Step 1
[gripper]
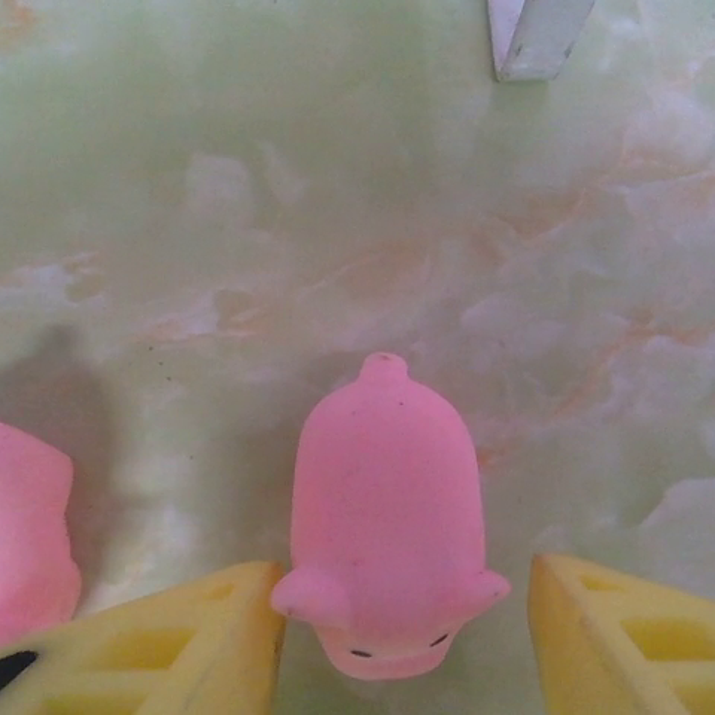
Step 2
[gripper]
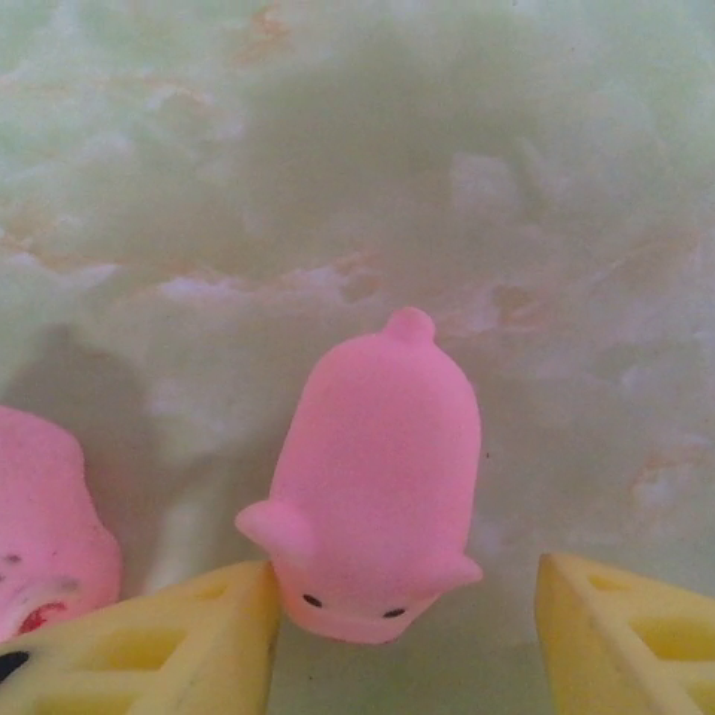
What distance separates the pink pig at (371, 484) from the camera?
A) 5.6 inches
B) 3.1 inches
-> B
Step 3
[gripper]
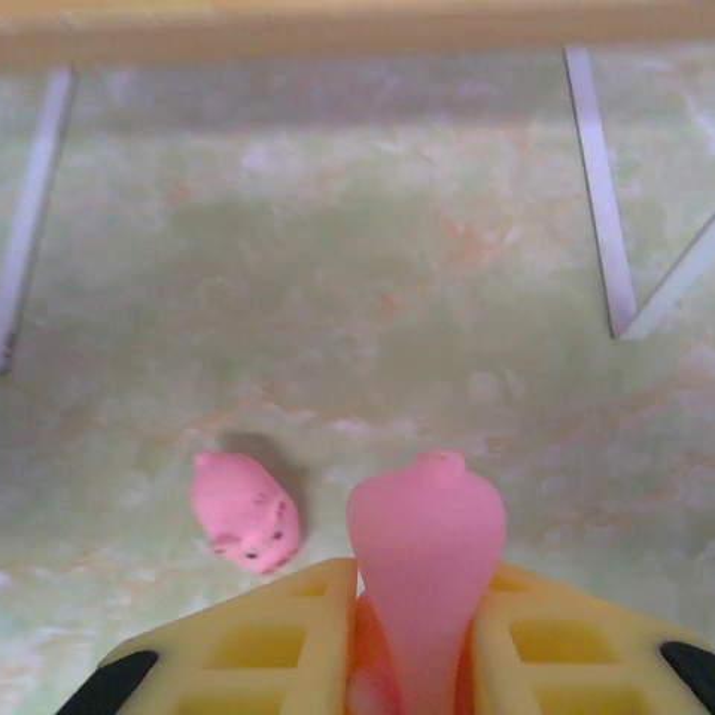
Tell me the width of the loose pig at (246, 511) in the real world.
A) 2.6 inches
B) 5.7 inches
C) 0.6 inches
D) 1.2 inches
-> D
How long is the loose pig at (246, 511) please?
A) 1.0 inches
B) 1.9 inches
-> B
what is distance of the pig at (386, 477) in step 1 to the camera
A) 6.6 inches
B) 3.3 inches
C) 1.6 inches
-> B
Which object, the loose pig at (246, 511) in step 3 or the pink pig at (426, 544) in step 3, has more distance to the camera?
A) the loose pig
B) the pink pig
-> A
